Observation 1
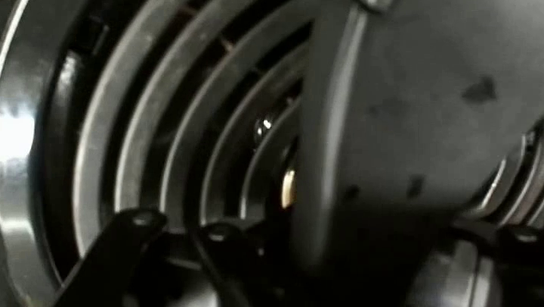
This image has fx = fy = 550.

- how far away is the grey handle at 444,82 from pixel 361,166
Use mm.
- 20mm
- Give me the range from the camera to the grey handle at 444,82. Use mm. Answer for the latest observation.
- 94mm
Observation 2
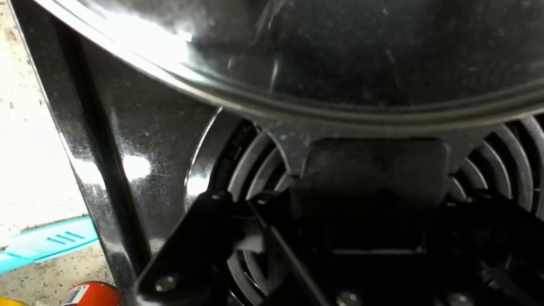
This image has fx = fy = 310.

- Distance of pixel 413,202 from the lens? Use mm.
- 100mm
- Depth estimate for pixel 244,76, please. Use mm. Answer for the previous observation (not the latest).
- 142mm
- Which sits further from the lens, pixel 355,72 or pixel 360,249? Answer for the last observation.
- pixel 360,249
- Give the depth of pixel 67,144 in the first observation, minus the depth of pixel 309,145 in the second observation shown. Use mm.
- 50mm
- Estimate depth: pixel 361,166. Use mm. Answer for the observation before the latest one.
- 102mm
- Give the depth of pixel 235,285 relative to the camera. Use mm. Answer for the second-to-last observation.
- 105mm
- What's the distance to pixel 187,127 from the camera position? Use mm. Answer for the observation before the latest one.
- 143mm
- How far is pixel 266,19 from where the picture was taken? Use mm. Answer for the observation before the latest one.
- 136mm
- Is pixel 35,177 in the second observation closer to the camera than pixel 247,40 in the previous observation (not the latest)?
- no
